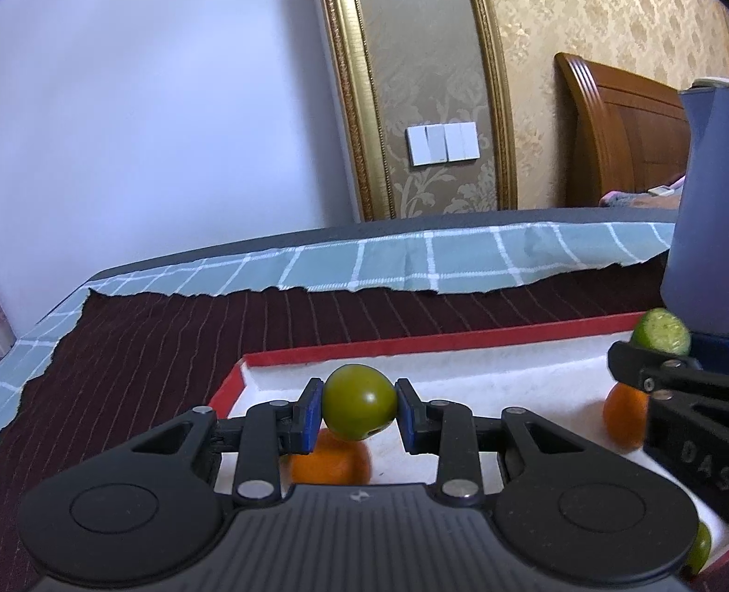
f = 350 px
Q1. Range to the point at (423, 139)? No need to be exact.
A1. 72 cm

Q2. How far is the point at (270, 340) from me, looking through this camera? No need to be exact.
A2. 31 cm

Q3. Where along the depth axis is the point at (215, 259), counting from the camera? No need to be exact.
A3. 54 cm

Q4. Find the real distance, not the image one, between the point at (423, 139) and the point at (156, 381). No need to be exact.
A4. 69 cm

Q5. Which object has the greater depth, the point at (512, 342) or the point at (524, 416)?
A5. the point at (512, 342)

